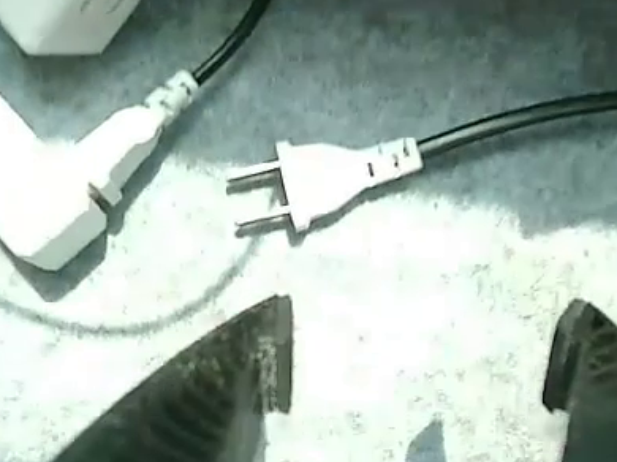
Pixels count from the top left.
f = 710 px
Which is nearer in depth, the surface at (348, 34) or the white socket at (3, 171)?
the white socket at (3, 171)

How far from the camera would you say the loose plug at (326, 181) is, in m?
0.205 meters

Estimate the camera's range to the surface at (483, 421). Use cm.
20.4 centimeters

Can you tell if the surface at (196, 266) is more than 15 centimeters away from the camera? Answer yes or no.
yes

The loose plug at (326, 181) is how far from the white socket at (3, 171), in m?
0.083 meters

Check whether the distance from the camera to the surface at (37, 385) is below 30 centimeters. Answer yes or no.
yes

